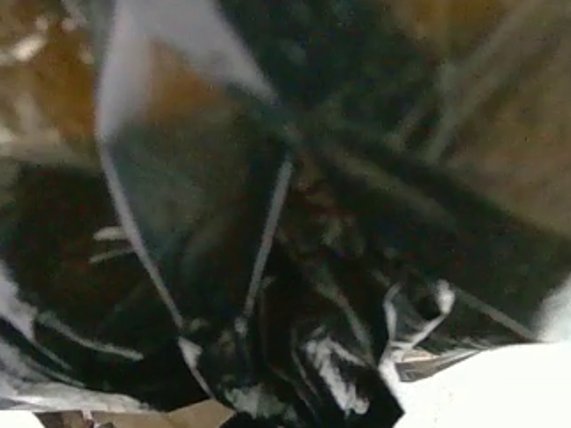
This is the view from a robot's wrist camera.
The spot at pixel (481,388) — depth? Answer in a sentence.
The spot at pixel (481,388) appears at a camera distance of 257 mm.
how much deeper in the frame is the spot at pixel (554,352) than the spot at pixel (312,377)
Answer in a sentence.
The spot at pixel (554,352) is more remote from the camera than the spot at pixel (312,377) by 164 mm.
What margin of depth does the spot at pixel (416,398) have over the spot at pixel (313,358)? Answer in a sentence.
Behind the spot at pixel (313,358), at a greater camera distance, sits the spot at pixel (416,398), by 175 mm.
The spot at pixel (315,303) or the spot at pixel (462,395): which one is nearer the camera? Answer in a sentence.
In the comparison between the spot at pixel (315,303) and the spot at pixel (462,395), the closer to the camera is the spot at pixel (315,303).
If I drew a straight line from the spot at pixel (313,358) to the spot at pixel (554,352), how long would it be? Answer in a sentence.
A straight line from the spot at pixel (313,358) to the spot at pixel (554,352) would be 194 mm long.
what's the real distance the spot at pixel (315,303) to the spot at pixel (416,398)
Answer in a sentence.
The spot at pixel (416,398) lies at a distance from the spot at pixel (315,303) of about 193 mm.
